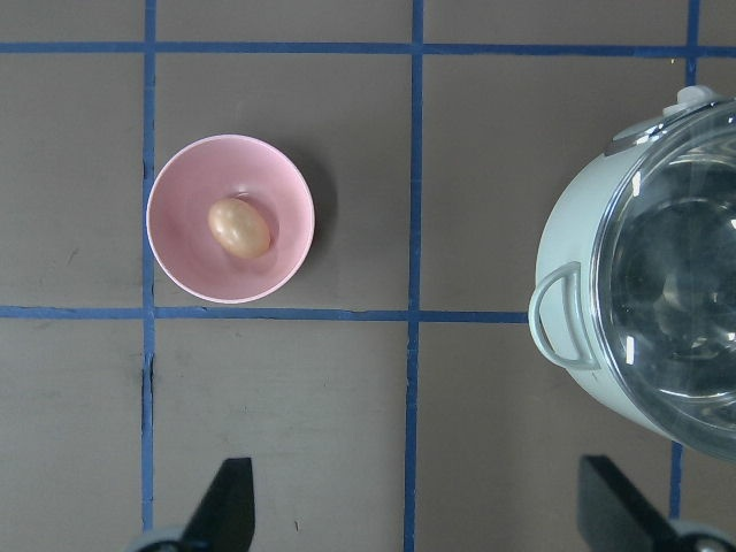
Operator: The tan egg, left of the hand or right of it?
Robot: left
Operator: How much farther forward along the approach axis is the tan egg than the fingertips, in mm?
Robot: 306 mm
